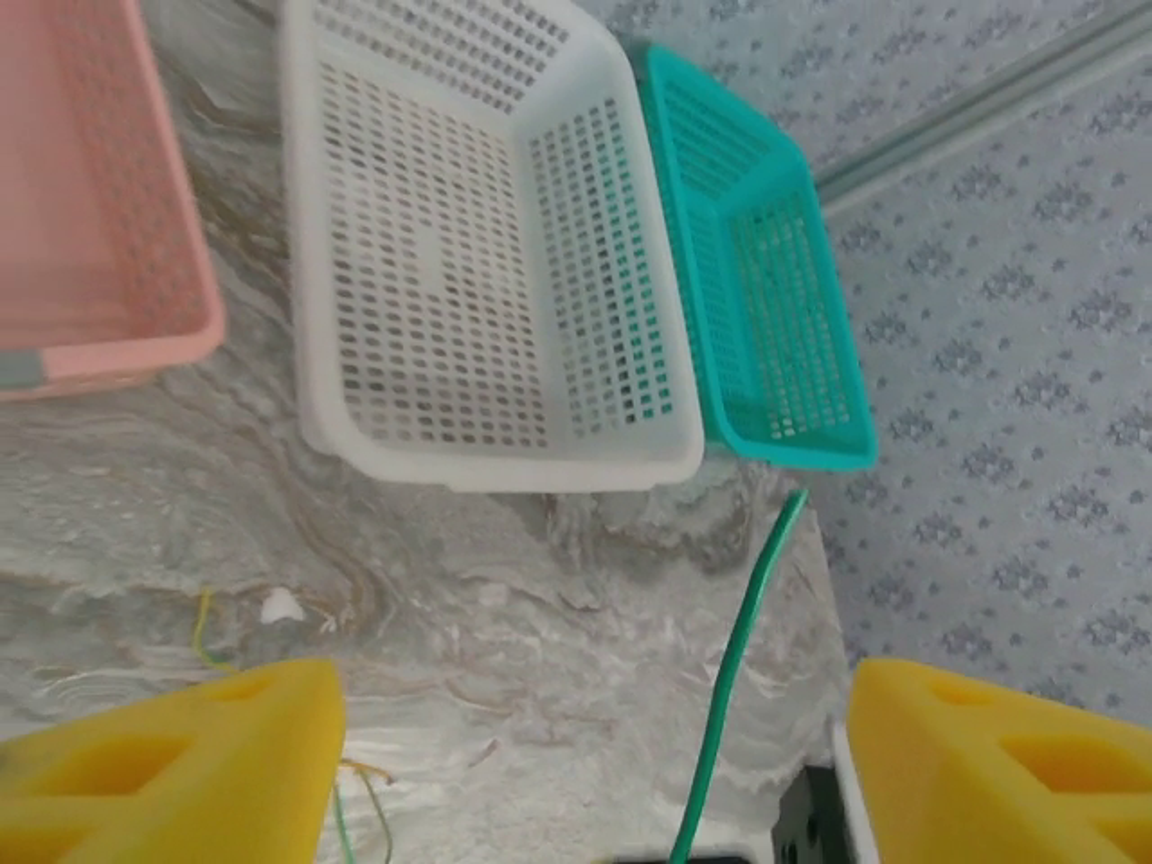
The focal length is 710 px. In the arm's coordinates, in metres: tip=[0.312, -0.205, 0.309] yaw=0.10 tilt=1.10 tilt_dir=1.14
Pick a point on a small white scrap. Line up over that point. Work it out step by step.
Small white scrap: at (278, 607)
Spot straight below the gripper: (92, 732)
Error right in the picture ~ 0.065 m
Error up in the picture ~ 0.059 m
Picture right, in the arm's axes = (cos(yaw), sin(yaw)) = (cos(0.10), sin(0.10)) = (0.995, 0.100)
Picture up, in the arm's axes = (-sin(yaw), cos(yaw)) = (-0.100, 0.995)
Move = error right * picture right + error up * picture up = 0.065 * (0.995, 0.100) + 0.059 * (-0.100, 0.995) = (0.059, 0.065) m
Goal = tip + move = (0.312, -0.205) + (0.059, 0.065) = (0.371, -0.140) m
Distance to move = sqrt(0.059**2 + 0.065**2) = 0.088 m
Lined up already (within 0.02 m)? 0.088 >= 0.02, so no
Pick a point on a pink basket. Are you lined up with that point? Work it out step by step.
Pink basket: at (110, 296)
Spot straight below the gripper: (92, 732)
Error right in the picture ~ -0.042 m (as if seen from straight overhead; perspective puts the point's pixel right of the landing spot)
Error up in the picture ~ 0.189 m
Picture right, in the arm's axes = (cos(yaw), sin(yaw)) = (cos(0.10), sin(0.10)) = (0.995, 0.100)
Picture up, in the arm's axes = (-sin(yaw), cos(yaw)) = (-0.100, 0.995)
Move = error right * picture right + error up * picture up = -0.042 * (0.995, 0.100) + 0.189 * (-0.100, 0.995) = (-0.061, 0.184) m
Goal = tip + move = (0.312, -0.205) + (-0.061, 0.184) = (0.251, -0.021) m
Distance to move = sqrt((-0.061)**2 + 0.184**2) = 0.194 m
Lined up (within 0.02 m)? 0.194 >= 0.02, so no
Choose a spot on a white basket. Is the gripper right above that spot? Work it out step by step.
White basket: at (494, 341)
Spot straight below the gripper: (92, 732)
Error right in the picture ~ 0.178 m
Error up in the picture ~ 0.257 m
Picture right, in the arm's axes = (cos(yaw), sin(yaw)) = (cos(0.10), sin(0.10)) = (0.995, 0.100)
Picture up, in the arm's axes = (-sin(yaw), cos(yaw)) = (-0.100, 0.995)
Move = error right * picture right + error up * picture up = 0.178 * (0.995, 0.100) + 0.257 * (-0.100, 0.995) = (0.151, 0.274) m
Goal = tip + move = (0.312, -0.205) + (0.151, 0.274) = (0.463, 0.069) m
Distance to move = sqrt(0.151**2 + 0.274**2) = 0.313 m
Lined up (within 0.02 m)? 0.313 >= 0.02, so no
